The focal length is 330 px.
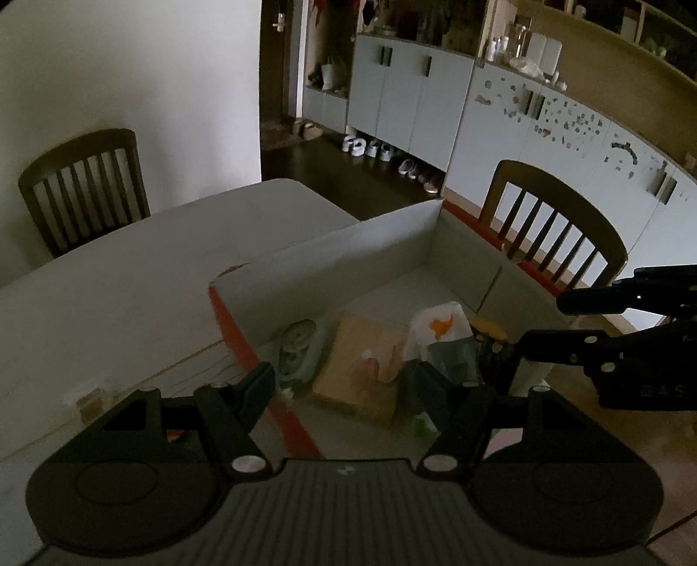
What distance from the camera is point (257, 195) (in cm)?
52.3

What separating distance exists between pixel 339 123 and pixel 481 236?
252.1cm

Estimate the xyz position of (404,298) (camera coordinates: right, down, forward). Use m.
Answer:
(0.071, 0.010, 0.390)

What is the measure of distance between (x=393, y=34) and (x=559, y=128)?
57.06 inches

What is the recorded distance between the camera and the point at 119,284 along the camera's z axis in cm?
36.0

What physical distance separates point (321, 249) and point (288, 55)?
2.984m

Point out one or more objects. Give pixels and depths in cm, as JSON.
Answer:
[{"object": "pale tube", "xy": [299, 344], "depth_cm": 29.9}, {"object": "white table", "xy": [153, 270], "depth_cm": 38.4}, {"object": "tan package", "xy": [362, 353], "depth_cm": 29.7}, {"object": "small scrap", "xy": [89, 399], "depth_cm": 23.0}, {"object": "red-edged cardboard box", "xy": [227, 322], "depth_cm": 23.3}]

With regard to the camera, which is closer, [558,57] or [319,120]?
[558,57]

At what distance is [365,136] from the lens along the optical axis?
7.951 feet

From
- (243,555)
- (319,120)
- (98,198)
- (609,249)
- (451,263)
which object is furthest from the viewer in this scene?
(319,120)

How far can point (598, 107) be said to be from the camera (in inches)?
47.00

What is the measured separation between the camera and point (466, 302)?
1.277 ft

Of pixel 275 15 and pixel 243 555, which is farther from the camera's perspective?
pixel 275 15

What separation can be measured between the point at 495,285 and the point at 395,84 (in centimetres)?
207.5

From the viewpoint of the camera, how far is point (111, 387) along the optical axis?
0.266 meters

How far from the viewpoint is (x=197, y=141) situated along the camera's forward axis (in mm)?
1031

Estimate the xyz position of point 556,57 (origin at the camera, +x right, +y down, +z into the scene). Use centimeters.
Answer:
(120.7, -132.7, 120.1)

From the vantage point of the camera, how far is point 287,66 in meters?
2.446
